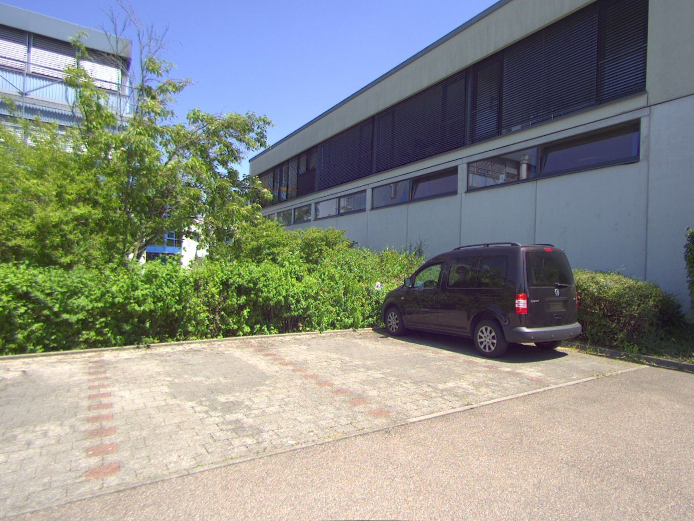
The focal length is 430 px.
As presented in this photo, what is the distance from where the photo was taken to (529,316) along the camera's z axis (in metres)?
6.38

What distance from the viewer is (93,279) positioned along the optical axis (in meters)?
7.42

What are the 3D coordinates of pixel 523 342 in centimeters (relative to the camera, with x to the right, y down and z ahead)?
(334, 149, 788)

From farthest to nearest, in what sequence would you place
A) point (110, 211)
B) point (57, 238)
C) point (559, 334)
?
point (110, 211), point (57, 238), point (559, 334)

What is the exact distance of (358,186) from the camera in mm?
19804

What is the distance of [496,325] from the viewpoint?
6847 millimetres

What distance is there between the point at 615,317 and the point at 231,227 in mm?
8852

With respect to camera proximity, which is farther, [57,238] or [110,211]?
[110,211]

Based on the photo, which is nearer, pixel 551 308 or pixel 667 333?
pixel 551 308

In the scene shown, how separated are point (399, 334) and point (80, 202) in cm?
686

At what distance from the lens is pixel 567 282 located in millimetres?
6931

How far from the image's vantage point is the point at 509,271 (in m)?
6.70

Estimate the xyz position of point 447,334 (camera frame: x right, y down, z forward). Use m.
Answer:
(2.13, 1.50, 8.92)

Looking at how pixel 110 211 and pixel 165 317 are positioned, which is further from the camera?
pixel 110 211

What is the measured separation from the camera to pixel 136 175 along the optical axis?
7.92 m

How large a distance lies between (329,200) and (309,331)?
16236mm

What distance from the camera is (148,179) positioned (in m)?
8.59

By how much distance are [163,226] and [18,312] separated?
2.70 meters

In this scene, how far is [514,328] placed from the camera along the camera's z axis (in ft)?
21.4

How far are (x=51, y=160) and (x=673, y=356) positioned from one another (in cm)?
1104

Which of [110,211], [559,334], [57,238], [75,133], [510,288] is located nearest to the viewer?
[510,288]

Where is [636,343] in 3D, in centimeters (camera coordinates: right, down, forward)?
(495, 136, 705)

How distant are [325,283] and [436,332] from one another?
2.78m
